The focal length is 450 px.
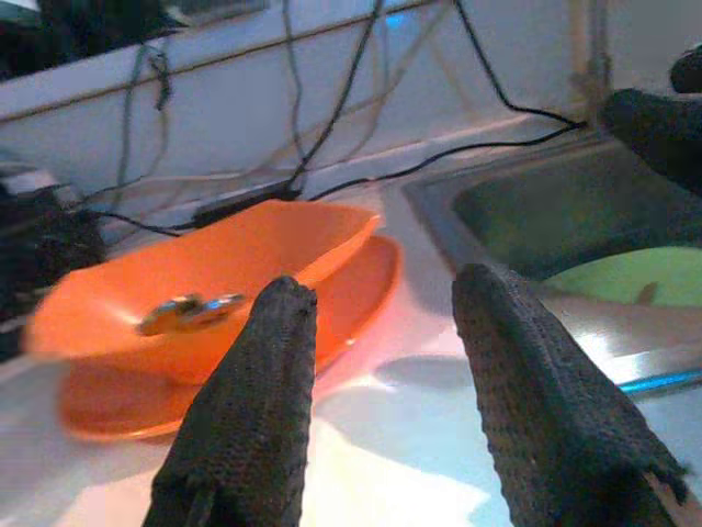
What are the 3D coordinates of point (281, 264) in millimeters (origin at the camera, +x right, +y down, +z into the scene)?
(-52, -1, 315)

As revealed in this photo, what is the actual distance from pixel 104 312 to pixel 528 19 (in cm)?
55.1

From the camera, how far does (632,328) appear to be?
205 mm

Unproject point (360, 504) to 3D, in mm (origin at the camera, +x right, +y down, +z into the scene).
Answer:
(2, 87, 160)

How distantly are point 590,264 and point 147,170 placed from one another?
23.36 inches

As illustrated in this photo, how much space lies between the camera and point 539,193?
52.9 cm

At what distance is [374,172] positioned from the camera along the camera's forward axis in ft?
1.95

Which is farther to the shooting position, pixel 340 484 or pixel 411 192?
pixel 411 192

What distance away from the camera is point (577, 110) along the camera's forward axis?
568 mm

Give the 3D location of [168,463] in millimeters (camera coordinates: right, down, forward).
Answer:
(-25, 27, 58)

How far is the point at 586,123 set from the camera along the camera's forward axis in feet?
1.85

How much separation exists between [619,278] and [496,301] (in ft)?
1.73

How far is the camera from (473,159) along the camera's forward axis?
576 millimetres

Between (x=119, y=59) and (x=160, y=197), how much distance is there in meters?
0.17

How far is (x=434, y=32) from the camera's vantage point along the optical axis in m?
0.52

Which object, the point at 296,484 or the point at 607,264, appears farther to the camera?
the point at 607,264

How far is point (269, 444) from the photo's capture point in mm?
60

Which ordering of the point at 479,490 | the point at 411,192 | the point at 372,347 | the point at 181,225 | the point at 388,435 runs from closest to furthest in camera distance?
the point at 479,490
the point at 388,435
the point at 372,347
the point at 411,192
the point at 181,225

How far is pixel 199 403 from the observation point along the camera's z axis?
63 millimetres

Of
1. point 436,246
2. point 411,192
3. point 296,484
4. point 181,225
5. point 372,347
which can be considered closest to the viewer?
point 296,484

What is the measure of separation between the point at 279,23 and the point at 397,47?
0.14 meters

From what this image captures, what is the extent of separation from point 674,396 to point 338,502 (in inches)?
5.31

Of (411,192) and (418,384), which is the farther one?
(411,192)
